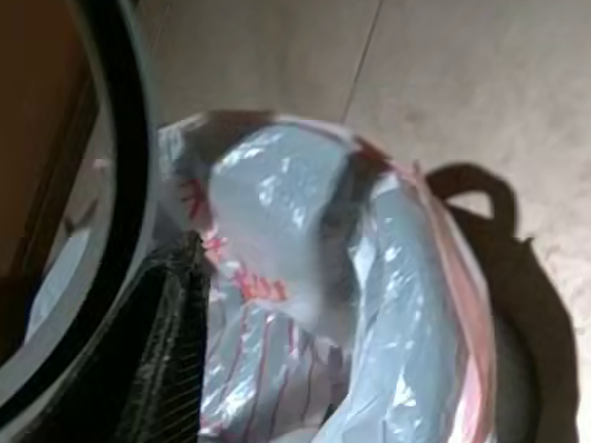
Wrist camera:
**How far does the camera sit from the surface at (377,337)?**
37.4 centimeters

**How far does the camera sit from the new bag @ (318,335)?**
42.8 centimeters

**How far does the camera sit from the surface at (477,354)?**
35.0 centimeters

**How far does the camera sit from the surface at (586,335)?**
56.7 centimeters

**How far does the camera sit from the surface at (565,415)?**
55.8 centimeters

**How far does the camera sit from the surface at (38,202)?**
93.7 centimeters

